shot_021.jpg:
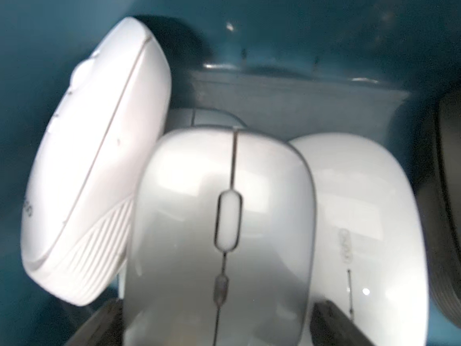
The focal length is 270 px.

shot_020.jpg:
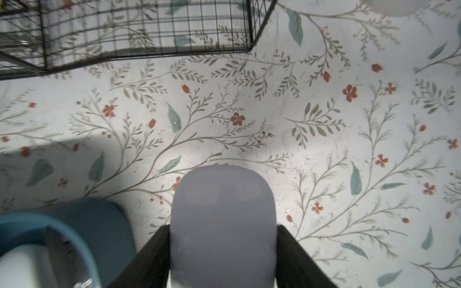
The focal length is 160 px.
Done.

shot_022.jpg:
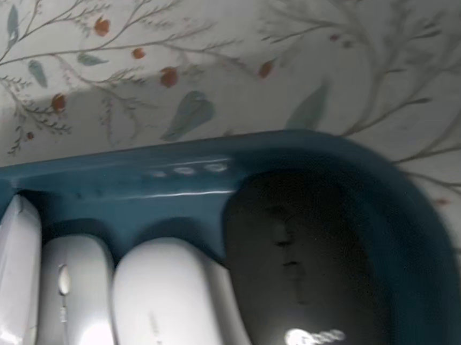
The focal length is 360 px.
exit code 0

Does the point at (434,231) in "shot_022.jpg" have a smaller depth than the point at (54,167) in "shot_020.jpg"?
yes
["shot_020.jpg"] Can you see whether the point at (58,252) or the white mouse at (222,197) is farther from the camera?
point at (58,252)
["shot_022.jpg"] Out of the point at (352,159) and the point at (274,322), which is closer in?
point at (352,159)
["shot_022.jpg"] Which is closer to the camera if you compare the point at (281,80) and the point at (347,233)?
point at (347,233)
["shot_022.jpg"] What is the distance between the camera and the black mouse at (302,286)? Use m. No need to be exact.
0.17
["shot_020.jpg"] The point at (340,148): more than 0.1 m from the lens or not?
yes
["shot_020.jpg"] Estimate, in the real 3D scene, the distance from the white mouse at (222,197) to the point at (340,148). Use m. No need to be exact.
0.17
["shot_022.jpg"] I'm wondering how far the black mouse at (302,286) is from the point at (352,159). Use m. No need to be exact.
0.06
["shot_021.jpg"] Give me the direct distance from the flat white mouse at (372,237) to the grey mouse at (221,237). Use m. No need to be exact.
0.06
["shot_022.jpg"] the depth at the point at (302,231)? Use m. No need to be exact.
0.18
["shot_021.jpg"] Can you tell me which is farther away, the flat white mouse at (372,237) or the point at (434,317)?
point at (434,317)
